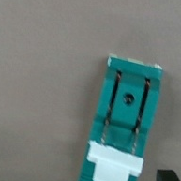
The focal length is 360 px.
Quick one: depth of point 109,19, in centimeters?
31.4 cm from the camera.

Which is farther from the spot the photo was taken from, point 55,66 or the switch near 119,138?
Point 55,66, I'd say.

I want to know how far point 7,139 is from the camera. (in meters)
Depth: 0.320 m.

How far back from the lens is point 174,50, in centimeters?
About 31.2 cm.

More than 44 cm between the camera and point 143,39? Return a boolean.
false

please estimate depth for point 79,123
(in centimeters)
Estimated at 31.7 cm.

